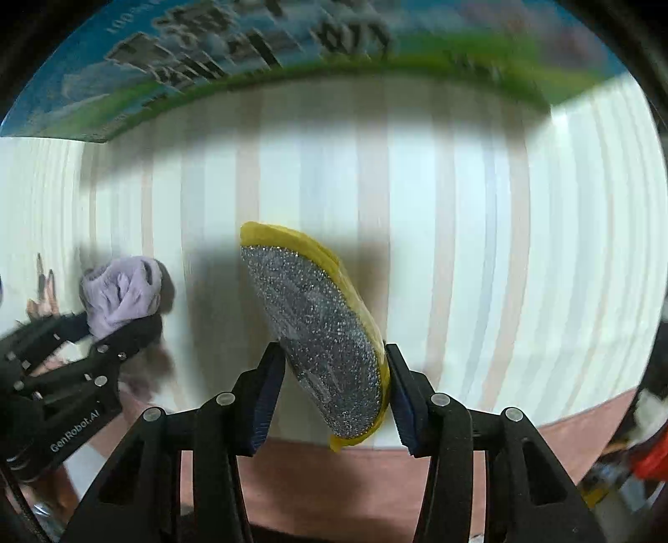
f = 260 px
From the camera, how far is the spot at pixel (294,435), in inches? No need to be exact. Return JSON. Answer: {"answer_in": 6}
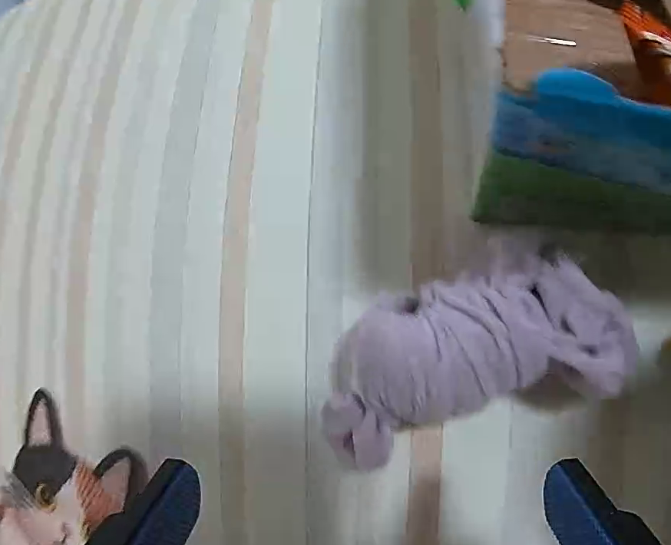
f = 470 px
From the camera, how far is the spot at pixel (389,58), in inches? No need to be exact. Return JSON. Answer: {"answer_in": 8}
